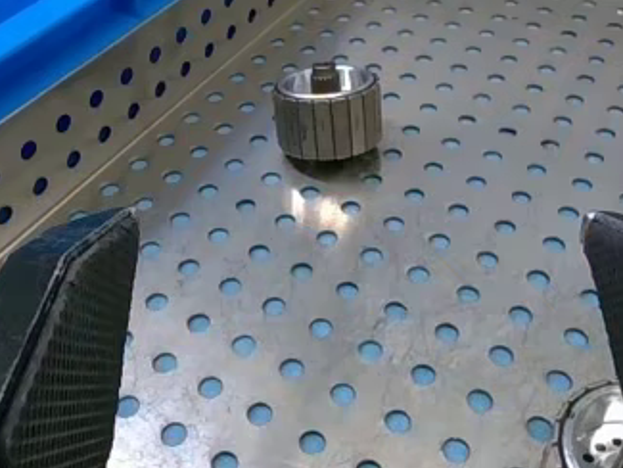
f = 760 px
Q1. Measure the straight-line distance from the spot at (x=589, y=156) to the spot at (x=227, y=344). (Unit: centimetres) Tell me briefly.
A1. Roughly 13.9 centimeters in a straight line.

Q2. Give the depth of the spot at (x=622, y=359) relative to the camera. (Unit: centimetres) Tell me briefly.
A2. Close to 9.8 centimeters.

Q3. Using depth, how far is the spot at (x=622, y=181) from the spot at (x=91, y=417), in centimetres? Tell me briefly.
A3. About 20.8 centimeters, straight-line.

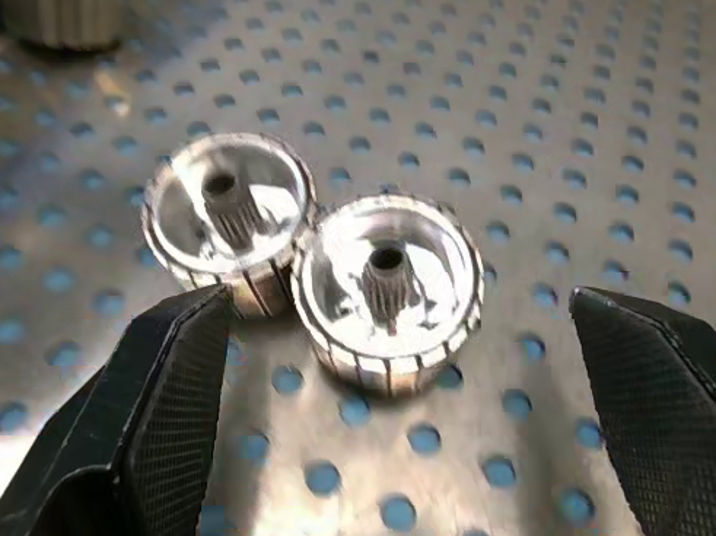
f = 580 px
Q4. Measure the straight-line distance from the spot at (x=707, y=411) to the spot at (x=464, y=440). (Unit: centimetres) Tell me briefly.
A4. Roughly 5.4 centimeters in a straight line.

Q5. Give the depth of the spot at (x=464, y=440) relative to the camera. (Unit: centimetres) Tell me briefly.
A5. Close to 11.4 centimeters.

Q6. Using depth, how far is the spot at (x=271, y=410) from the spot at (x=486, y=76), in centimetres? Tell me briefly.
A6. About 13.7 centimeters, straight-line.

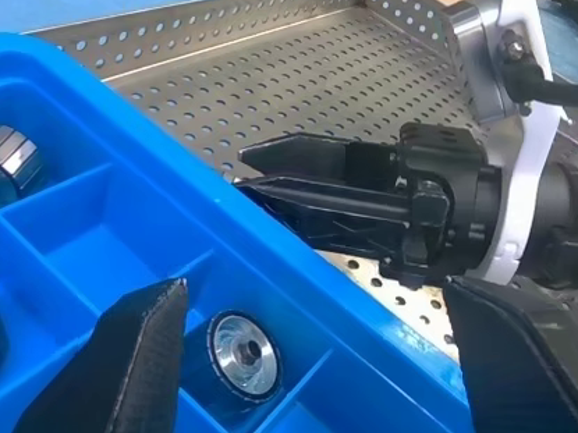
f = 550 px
Q7. Measure the straight-line distance from the spot at (x=52, y=49) to the spot at (x=470, y=18). (Unit: centimetres) Tell me briefly.
A7. Roughly 16.8 centimeters in a straight line.

Q8. Give the depth of the spot at (x=470, y=18) relative to the camera. (Unit: centimetres) Tell me briefly.
A8. Close to 19.2 centimeters.

Q9. Using depth, how far is the spot at (x=500, y=95) from the spot at (x=287, y=36), in centimetres? Tell me briefly.
A9. About 29.9 centimeters, straight-line.

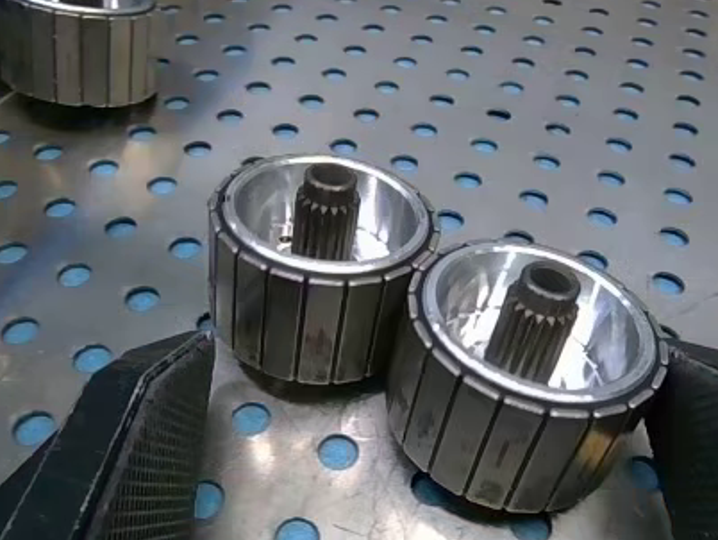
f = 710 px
Q10. Measure the straight-line distance from the spot at (x=617, y=67) to the spot at (x=706, y=0). (Unit: centimetres) Tell me briefly.
A10. Roughly 6.6 centimeters in a straight line.

Q11. Give the depth of the spot at (x=617, y=67) relative to the camera. (Unit: centimetres) Tell me briefly.
A11. Close to 20.3 centimeters.

Q12. Using depth, how far is the spot at (x=279, y=503) from the spot at (x=324, y=428), in centimetres? Tell me briefly.
A12. About 1.5 centimeters, straight-line.

